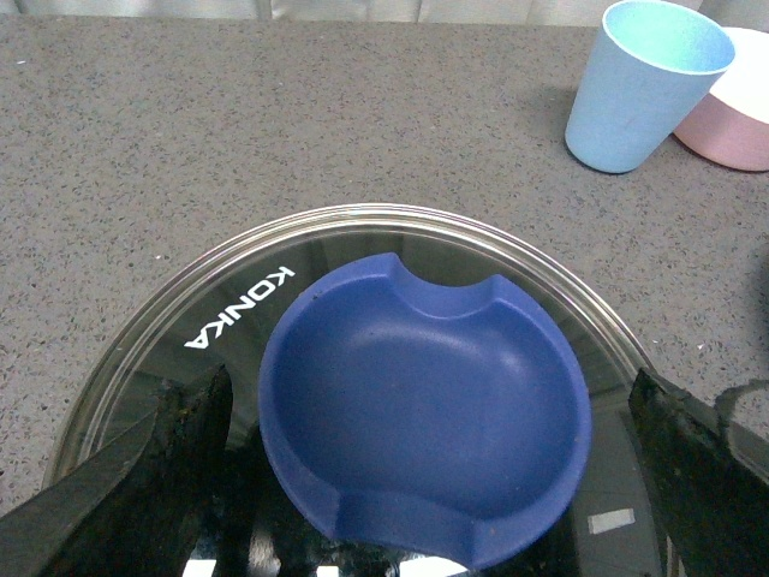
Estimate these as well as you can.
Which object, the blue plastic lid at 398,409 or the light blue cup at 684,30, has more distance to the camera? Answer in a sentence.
The light blue cup sits farther back.
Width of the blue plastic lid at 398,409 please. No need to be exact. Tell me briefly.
Something like 0.06 m.
